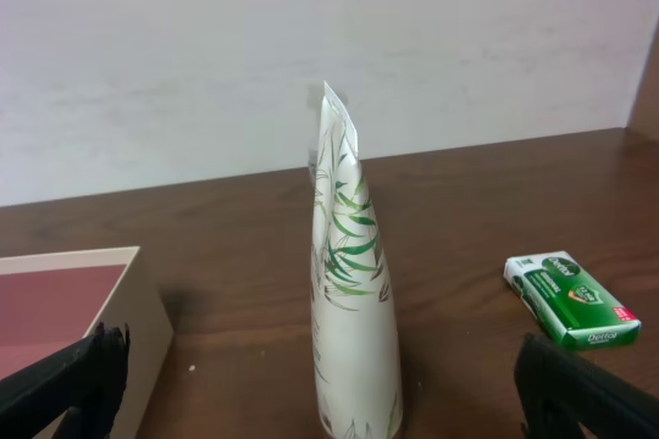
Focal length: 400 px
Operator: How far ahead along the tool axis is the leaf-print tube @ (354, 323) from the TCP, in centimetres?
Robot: Roughly 6.9 cm ahead of the tips.
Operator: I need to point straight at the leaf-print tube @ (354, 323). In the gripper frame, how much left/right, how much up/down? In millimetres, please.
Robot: Move the gripper 15 mm to the right and 45 mm down.
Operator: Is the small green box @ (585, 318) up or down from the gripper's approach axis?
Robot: It's down.
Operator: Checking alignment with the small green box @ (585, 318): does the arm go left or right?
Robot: Pretty sure it's right.
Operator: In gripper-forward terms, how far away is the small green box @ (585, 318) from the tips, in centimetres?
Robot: Estimated 15.0 cm.
